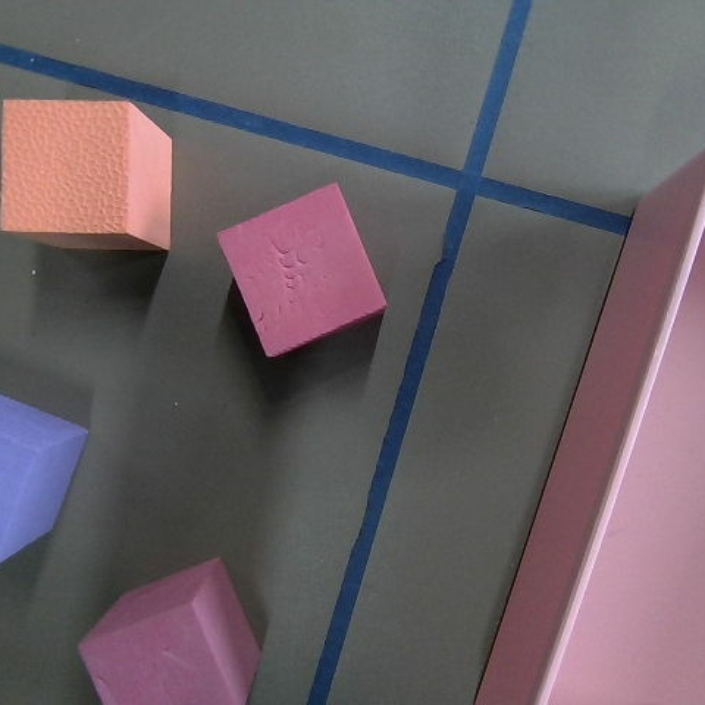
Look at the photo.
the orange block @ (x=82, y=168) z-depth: 12 inches
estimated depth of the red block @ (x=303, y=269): 12 inches
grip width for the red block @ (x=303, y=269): 2 inches
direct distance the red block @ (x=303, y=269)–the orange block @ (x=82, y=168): 4 inches
